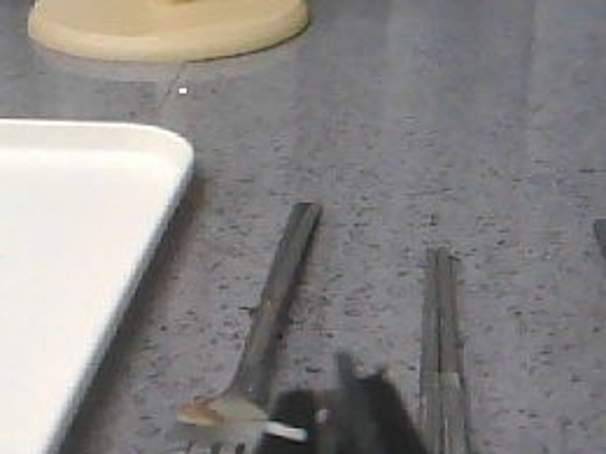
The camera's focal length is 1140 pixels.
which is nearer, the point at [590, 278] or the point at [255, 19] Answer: The point at [590, 278].
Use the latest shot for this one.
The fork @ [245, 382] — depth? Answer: ~30 cm.
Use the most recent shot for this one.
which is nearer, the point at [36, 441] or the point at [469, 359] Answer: The point at [36, 441].
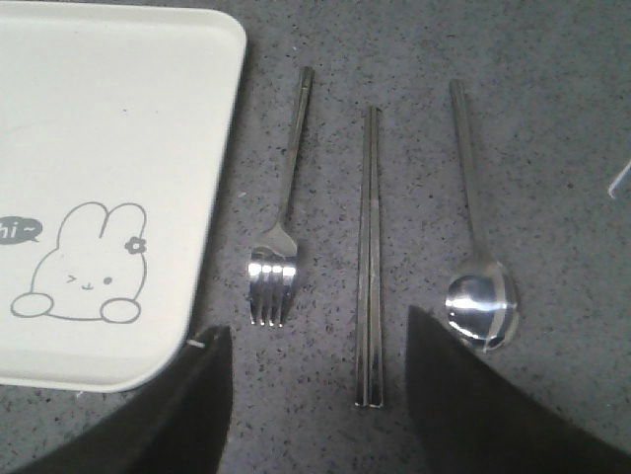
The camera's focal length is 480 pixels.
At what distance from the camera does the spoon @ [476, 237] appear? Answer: ~27 cm.
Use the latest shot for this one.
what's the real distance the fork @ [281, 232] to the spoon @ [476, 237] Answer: ~11 cm.
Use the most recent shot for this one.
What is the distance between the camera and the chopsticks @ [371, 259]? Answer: ~26 cm.
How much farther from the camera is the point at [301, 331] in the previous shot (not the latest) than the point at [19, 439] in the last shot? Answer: 11 cm.
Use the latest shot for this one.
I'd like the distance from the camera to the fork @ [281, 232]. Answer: ~27 cm.
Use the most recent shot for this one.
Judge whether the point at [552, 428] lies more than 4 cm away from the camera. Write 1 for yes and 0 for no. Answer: 1
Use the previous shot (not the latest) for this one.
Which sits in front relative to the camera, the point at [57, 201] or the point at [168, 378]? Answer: The point at [168, 378].
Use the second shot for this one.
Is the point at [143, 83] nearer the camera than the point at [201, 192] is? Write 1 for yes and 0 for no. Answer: 0
